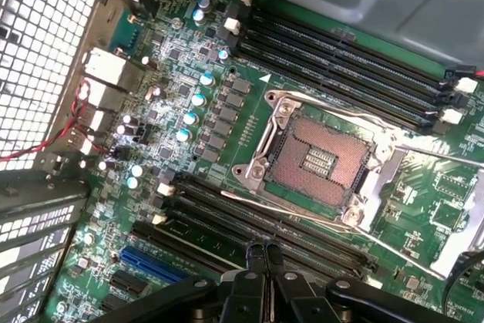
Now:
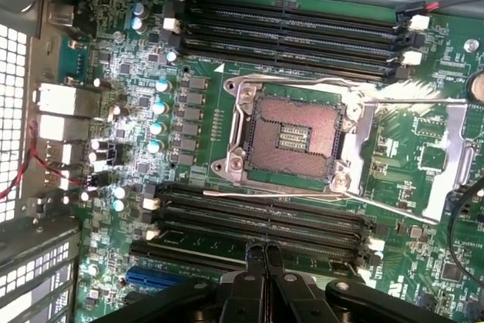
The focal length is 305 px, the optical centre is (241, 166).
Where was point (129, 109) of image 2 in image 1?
[167, 93]
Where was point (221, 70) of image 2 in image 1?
[266, 80]
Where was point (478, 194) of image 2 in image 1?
[483, 262]
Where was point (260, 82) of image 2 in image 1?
[301, 101]
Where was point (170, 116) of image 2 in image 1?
[206, 110]
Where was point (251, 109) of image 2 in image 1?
[285, 124]
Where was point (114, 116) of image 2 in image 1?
[152, 96]
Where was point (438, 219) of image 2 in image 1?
[445, 275]
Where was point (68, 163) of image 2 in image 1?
[95, 129]
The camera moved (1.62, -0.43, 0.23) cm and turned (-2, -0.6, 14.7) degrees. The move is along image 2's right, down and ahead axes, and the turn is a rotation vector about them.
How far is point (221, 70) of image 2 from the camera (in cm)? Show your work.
In image 1: (266, 80)
Lens distortion: small
Without the rotation = (266, 80) rotated by (2, 0.6, -14.7) degrees = (245, 64)
Disparity in x = 245 − 221 = 24 px
Pixels from centre = 245 − 241 = 4 px
Depth = (focal length × move right − pixels from centre × move ahead) ÷ disparity = (305 × 1.62 − 4 × 0.23) ÷ 24 = (494.1 − 0.92) ÷ 24 = 493.18 ÷ 24 = 20.5 cm
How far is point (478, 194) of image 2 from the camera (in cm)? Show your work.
In image 1: (483, 262)
Lens distortion: small
Without the rotation = (483, 262) rotated by (2, 0.6, -14.7) degrees = (502, 187)
Disparity in x = 502 − 478 = 24 px
Pixels from centre = 502 − 241 = 261 px
Depth = (focal length × move right − pixels from centre × move ahead) ÷ disparity = (305 × 1.62 − 261 × 0.23) ÷ 24 = (494.1 − 60.03) ÷ 24 = 434.07 ÷ 24 = 18.1 cm
